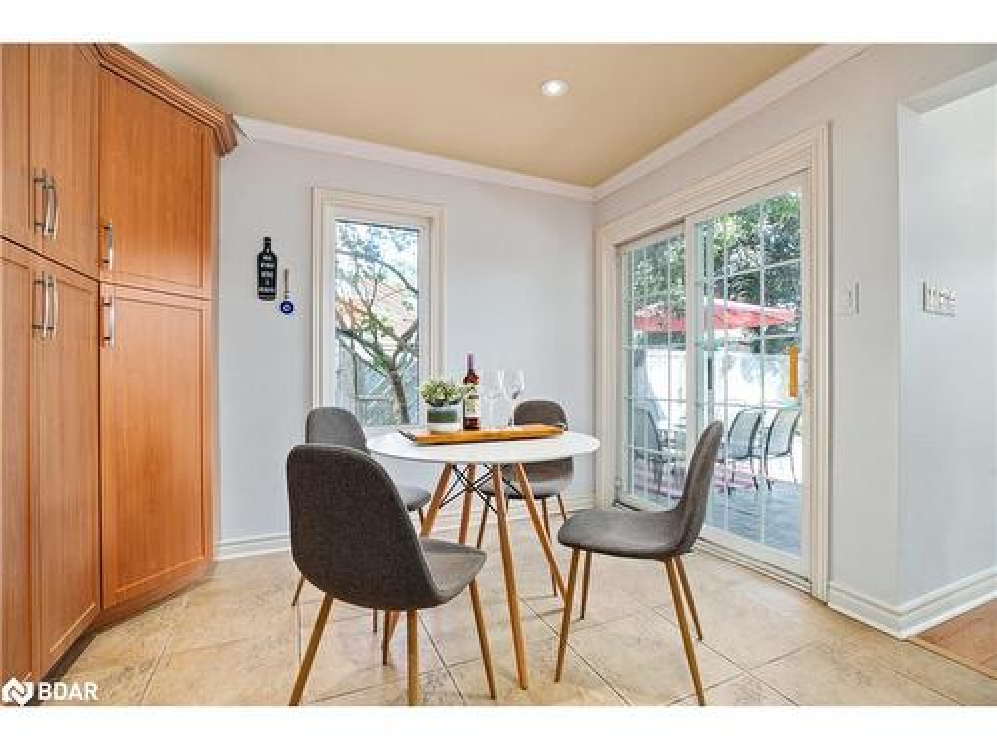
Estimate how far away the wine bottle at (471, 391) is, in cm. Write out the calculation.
Endpoints: (470, 353), (470, 430)
Real size ≈ 31.1 cm
Apparent size = 430 - 353 = 77 px
Focal length ≈ 470 px
Depth = focal length × real size / apparent size = 470 × 31.1 / 77 = 189.8 cm
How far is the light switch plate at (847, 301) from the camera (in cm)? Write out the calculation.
Endpoints: (848, 284), (848, 316)
Real size ≈ 13.1 cm
Apparent size = 316 - 284 = 32 px
Depth = focal length × real size / apparent size = 470 × 13.1 / 32 = 192.4 cm
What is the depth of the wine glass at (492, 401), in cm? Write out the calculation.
Endpoints: (491, 369), (494, 427)
Real size ≈ 24.4 cm
Apparent size = √((494 - 491)² + (427 - 369)²) = 58 px
Depth = focal length × real size / apparent size = 470 × 24.4 / 58 = 197.7 cm
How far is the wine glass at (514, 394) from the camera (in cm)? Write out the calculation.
Endpoints: (506, 372), (514, 425)
Real size ≈ 22.1 cm
Apparent size = √((514 - 506)² + (425 - 372)²) = 54 px
Depth = focal length × real size / apparent size = 470 × 22.1 / 54 = 192.4 cm
